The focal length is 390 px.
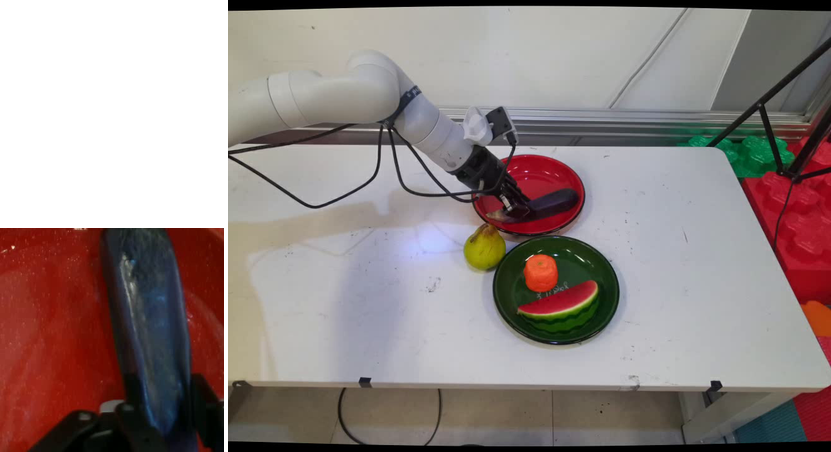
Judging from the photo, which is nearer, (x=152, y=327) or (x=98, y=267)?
(x=152, y=327)

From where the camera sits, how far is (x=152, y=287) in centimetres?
19.8

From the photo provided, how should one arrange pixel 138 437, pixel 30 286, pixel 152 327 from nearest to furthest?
1. pixel 138 437
2. pixel 152 327
3. pixel 30 286

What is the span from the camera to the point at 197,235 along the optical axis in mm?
228

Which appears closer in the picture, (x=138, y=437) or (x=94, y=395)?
(x=138, y=437)

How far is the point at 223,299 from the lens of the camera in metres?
0.234

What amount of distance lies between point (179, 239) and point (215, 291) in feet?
0.123

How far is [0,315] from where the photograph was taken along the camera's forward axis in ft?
0.776

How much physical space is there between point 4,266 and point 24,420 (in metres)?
0.097

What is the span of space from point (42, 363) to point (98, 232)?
3.55 inches

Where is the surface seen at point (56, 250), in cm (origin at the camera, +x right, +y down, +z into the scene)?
(-3.6, -5.8, 24.9)

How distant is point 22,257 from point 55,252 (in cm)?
2.1

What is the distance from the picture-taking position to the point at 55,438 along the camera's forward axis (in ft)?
0.398

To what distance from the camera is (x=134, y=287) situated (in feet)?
0.648

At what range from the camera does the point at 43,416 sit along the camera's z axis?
0.719 feet

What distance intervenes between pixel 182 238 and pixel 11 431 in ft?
0.486

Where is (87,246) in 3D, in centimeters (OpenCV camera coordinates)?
(-1.6, -6.1, 24.9)

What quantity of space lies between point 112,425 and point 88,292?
12.4cm

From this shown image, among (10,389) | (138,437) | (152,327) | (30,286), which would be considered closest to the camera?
(138,437)

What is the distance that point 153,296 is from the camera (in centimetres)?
19.7

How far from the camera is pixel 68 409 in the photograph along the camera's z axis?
8.70 inches

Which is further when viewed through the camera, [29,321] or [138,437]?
[29,321]

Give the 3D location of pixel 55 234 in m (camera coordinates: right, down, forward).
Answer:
(-0.037, -0.068, 0.247)
